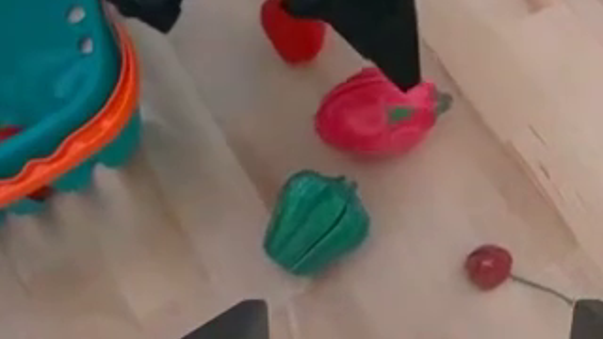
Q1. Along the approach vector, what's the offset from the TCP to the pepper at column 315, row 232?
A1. 19.2 centimetres

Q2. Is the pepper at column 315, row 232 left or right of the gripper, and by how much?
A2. 4.0 centimetres left

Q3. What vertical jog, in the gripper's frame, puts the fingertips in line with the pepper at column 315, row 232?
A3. 6.3 centimetres down

